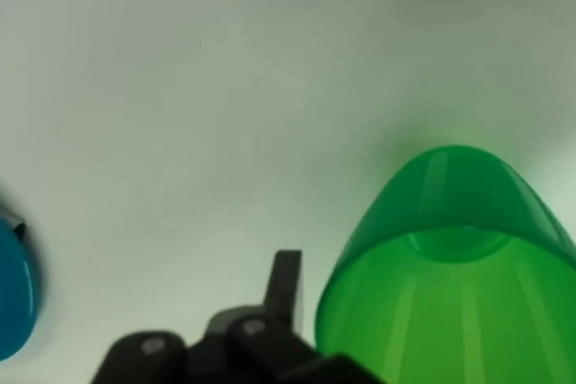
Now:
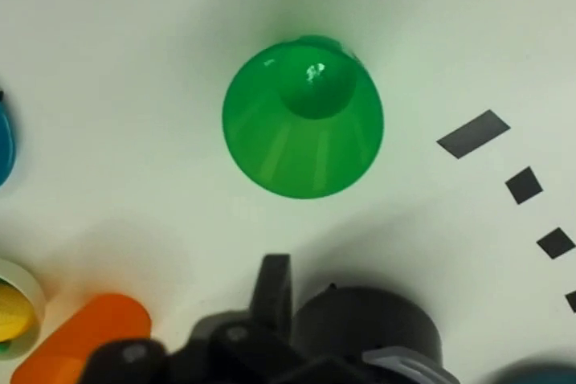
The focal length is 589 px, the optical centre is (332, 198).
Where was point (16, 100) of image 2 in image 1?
[42, 235]
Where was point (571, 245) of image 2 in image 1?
out of view
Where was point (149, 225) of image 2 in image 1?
out of view
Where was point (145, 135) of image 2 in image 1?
[206, 281]
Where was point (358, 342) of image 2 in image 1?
out of view
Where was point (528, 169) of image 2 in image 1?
out of view
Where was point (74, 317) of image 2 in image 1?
out of view
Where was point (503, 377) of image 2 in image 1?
out of view
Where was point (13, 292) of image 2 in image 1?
out of view
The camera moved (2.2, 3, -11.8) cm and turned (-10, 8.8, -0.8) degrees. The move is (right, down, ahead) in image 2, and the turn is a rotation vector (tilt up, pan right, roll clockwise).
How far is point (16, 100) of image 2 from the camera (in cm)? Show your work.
Match in image 1: (42, 235)
Lens distortion: small
Without the rotation = (42, 235) rotated by (10, -8.8, 0.8) degrees = (-82, 125)
Disparity in x = -82 − 16 = -98 px
Pixels from centre = -82 − 332 = -414 px
Depth = (focal length × move right − pixels from centre × move ahead) / disparity = (589 × 2.2 − (-414) × (-11.8)) / (-98) = (1295.8 − 4885.2) / (-98) = -3589.4 / (-98) = 36.6 cm
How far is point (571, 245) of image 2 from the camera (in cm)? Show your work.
Match in image 1: out of view, so can't triangulate
Depth ≈ 39.4 cm
